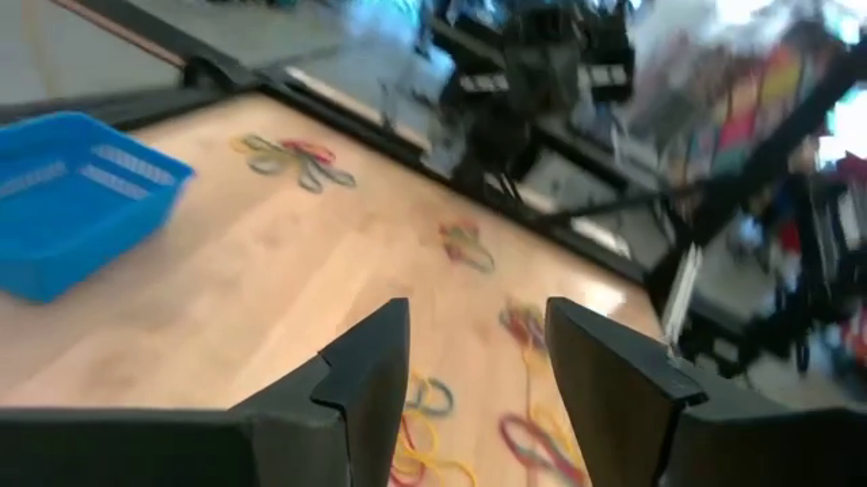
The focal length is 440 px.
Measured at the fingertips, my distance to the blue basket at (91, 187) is 41.0 cm.
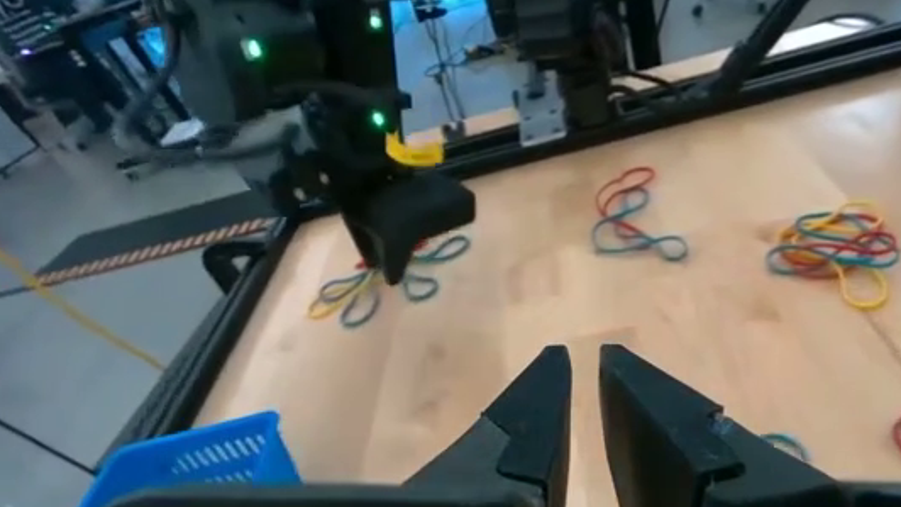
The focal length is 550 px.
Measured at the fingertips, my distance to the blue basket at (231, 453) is 30.7 cm.
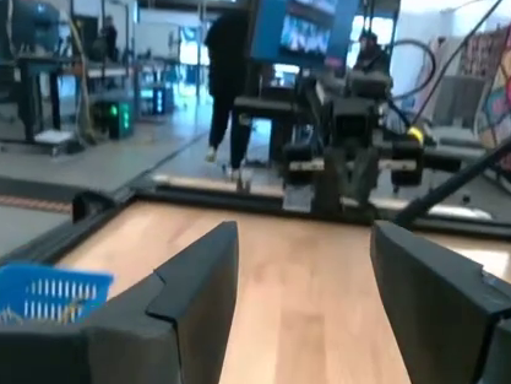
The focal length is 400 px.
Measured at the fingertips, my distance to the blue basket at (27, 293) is 39.2 cm.
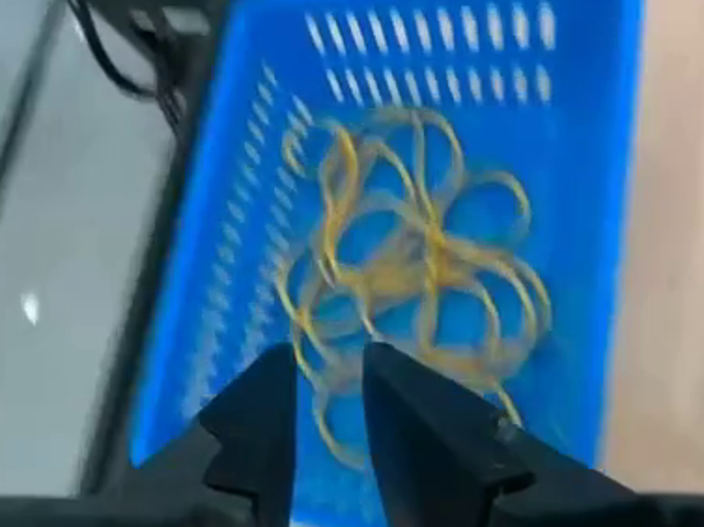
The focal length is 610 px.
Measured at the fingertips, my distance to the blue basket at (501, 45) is 12.4 cm.
